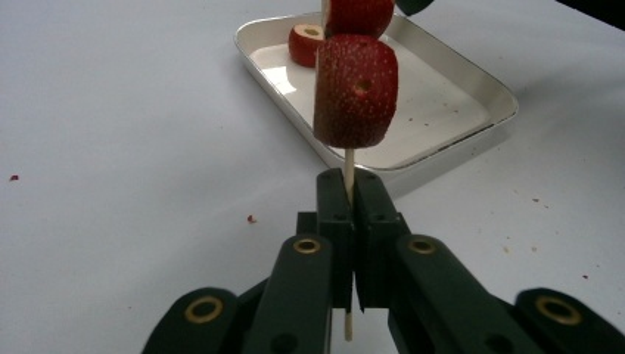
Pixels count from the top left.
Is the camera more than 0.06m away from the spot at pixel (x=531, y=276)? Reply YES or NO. YES.
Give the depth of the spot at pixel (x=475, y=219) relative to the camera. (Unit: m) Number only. 0.161
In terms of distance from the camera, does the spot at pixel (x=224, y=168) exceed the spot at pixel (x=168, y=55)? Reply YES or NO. NO.
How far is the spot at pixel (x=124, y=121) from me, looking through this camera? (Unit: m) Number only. 0.166
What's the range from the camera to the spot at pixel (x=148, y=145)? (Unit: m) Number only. 0.159
